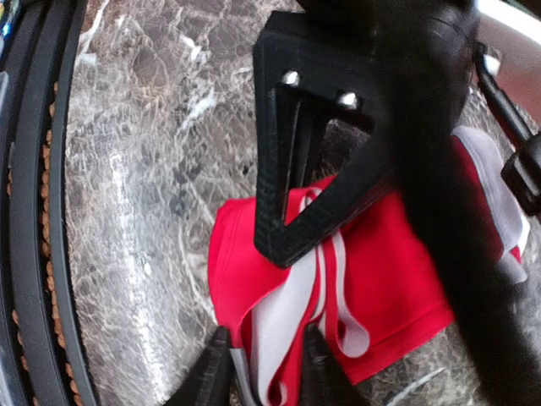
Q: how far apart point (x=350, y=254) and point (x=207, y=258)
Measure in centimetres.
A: around 6.4 cm
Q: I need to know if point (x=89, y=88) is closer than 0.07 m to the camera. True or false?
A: false
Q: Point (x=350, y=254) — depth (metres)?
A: around 0.121 m
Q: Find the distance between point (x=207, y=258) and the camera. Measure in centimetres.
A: around 12.9 cm
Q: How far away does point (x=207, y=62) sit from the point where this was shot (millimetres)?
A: around 161 mm
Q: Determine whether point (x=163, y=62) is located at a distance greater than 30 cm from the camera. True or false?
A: false
